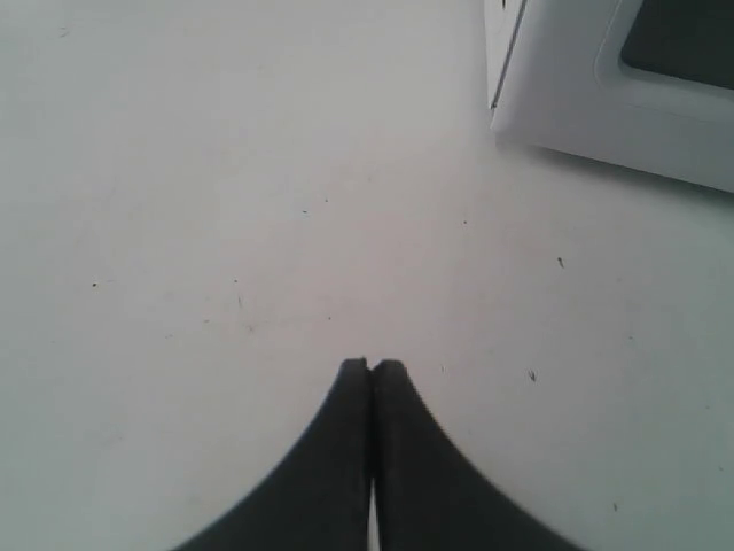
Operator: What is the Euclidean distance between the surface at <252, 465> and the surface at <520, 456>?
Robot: around 108 mm
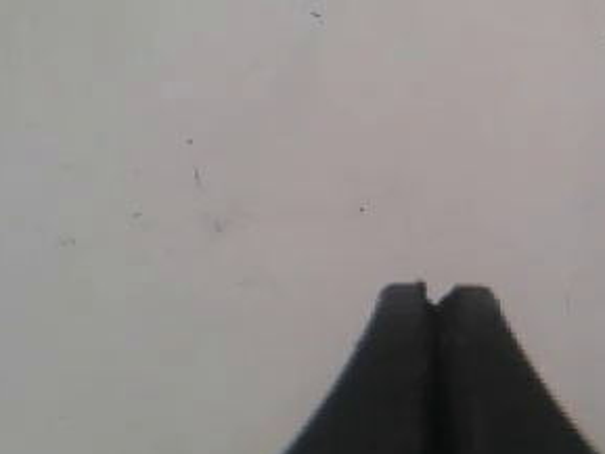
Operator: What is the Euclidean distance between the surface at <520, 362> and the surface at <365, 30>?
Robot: around 222 mm
